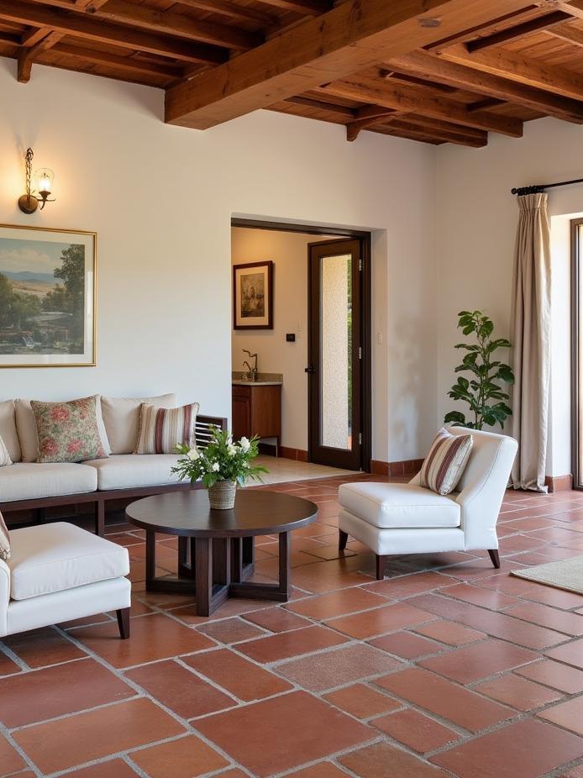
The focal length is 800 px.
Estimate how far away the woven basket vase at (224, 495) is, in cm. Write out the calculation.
Edge pixels: (222, 480), (222, 510)
Actual size ~ 15.3 cm
Size in pixels = 510 - 480 = 30 px
Distance from the camera = focal length * actual size / size in pixels = 800 * 15.3 / 30 = 408.0 cm
